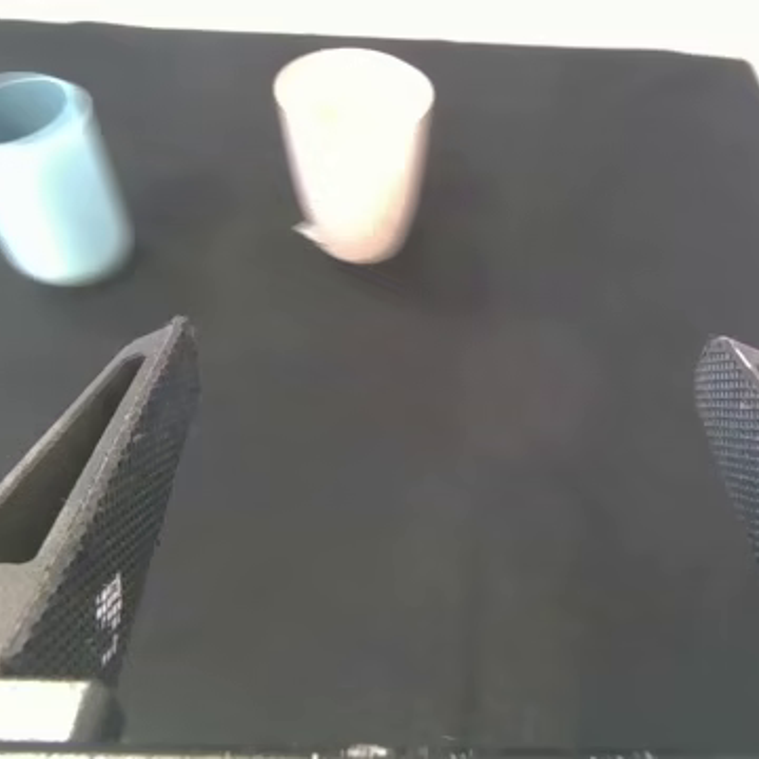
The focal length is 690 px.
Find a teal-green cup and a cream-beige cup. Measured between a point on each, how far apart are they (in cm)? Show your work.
Teal-green cup: pixel (32, 178), depth ≈ 35.0 cm
Cream-beige cup: pixel (353, 154), depth ≈ 36.2 cm
Difference in the image plane ≈ 16.5 cm
Depth difference = 36.2 - 35.0 = 1.2 cm
Total distance = √(difference in the image plane² + depth difference²) = √(16.5² + 1.2²) = 16.5 cm
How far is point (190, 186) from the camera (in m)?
0.477
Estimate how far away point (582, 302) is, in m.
0.414
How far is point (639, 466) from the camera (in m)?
0.346
